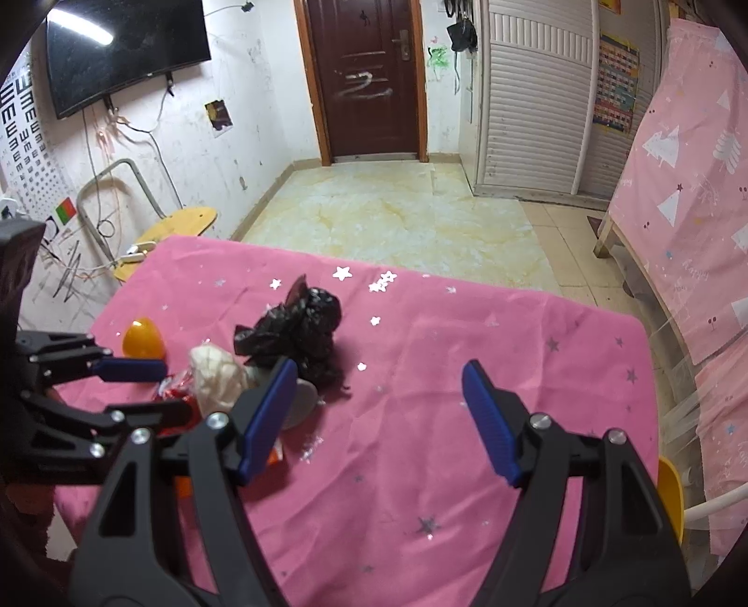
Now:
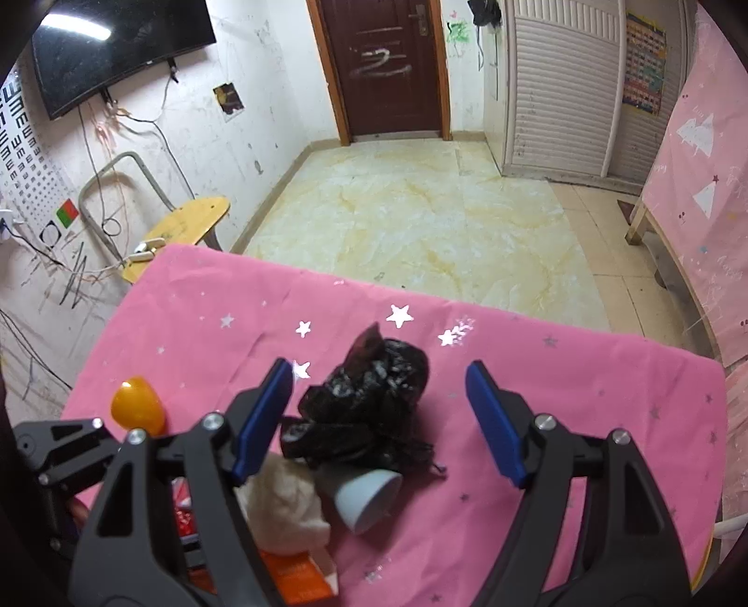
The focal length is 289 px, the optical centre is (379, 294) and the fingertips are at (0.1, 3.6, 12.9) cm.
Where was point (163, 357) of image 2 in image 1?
[166, 311]
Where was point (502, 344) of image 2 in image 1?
[416, 292]
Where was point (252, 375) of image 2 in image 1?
[236, 315]
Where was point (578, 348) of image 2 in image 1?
[476, 295]
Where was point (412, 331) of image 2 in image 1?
[351, 283]
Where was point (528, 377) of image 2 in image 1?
[433, 314]
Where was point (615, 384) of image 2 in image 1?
[510, 320]
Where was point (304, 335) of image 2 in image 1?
[275, 288]
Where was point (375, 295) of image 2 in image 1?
[327, 261]
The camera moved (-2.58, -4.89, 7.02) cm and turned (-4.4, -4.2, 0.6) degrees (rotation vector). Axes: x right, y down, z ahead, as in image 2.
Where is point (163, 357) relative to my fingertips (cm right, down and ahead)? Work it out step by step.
In image 1: (166, 311)
Lens distortion: too large to triangulate
Depth ~ 17.8 cm
Right of the camera ~ -17.1 cm
Down from the camera ~ 5.0 cm
Offset = (right, down, depth) - fingertips = (-17.1, 5.0, 17.8) - (0.1, 3.6, 12.9) = (-17.2, 1.4, 4.9) cm
Is that point where the fingertips would close? no
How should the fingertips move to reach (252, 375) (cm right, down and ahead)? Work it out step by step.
In image 1: (236, 315)
Lens distortion: too large to triangulate
Depth ~ 16.1 cm
Right of the camera ~ -7.8 cm
Down from the camera ~ 5.0 cm
Offset = (right, down, depth) - fingertips = (-7.8, 5.0, 16.1) - (0.1, 3.6, 12.9) = (-7.9, 1.4, 3.2) cm
Is that point where the fingertips would close? no
